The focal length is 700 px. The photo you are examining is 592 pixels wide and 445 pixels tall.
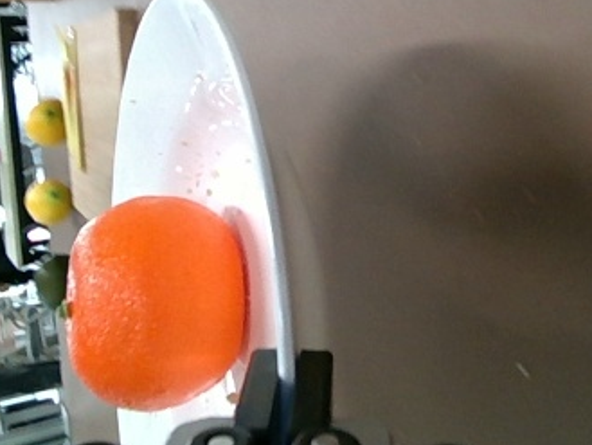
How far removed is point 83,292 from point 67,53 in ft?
2.360

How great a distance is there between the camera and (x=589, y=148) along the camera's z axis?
20.1cm

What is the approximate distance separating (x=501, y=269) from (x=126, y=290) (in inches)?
4.94

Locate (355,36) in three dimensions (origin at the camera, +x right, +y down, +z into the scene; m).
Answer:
(0.027, -0.084, 0.306)

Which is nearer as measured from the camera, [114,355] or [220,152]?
[114,355]

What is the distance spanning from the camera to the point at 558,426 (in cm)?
23.0

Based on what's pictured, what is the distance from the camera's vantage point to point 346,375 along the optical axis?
0.358 meters

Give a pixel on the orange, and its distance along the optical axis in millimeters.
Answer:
(155, 299), 209 millimeters

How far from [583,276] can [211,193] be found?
0.439ft

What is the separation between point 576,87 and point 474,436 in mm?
141

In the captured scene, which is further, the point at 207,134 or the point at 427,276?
the point at 427,276

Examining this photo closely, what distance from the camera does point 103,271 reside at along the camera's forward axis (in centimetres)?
21.4

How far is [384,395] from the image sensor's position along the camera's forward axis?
327 millimetres

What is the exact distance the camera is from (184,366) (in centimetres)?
21.3

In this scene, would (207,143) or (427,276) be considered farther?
(427,276)

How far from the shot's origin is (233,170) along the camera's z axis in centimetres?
24.6

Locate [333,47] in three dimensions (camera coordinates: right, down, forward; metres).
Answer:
(0.018, -0.083, 0.324)

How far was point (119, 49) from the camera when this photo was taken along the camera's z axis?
64.3 centimetres
